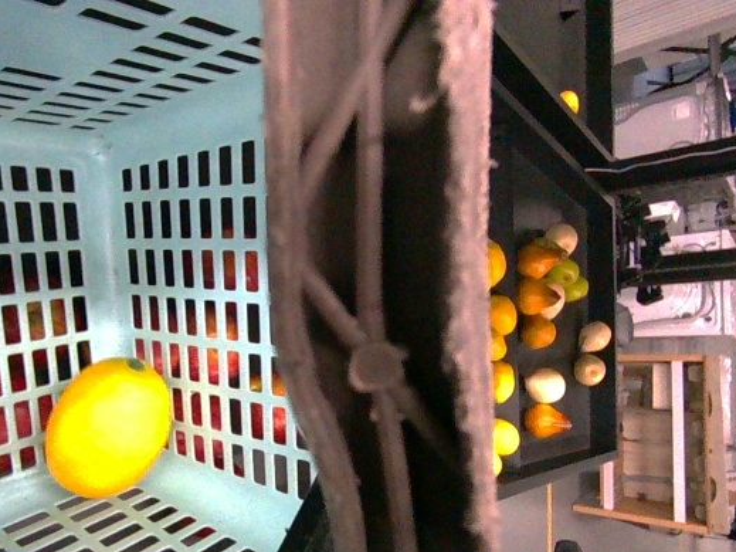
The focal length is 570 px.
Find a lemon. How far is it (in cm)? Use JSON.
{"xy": [109, 427], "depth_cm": 30.4}
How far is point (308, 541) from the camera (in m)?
0.080
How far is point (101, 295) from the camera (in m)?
0.336
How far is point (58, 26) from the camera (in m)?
0.181
